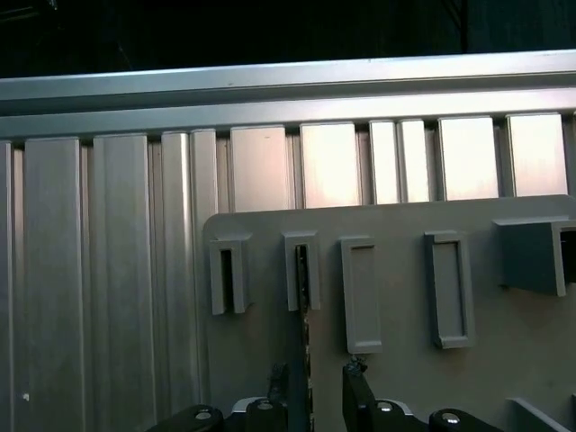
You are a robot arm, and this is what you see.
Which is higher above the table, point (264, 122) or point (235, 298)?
point (235, 298)
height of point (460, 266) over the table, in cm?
1.6
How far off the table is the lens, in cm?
19.7
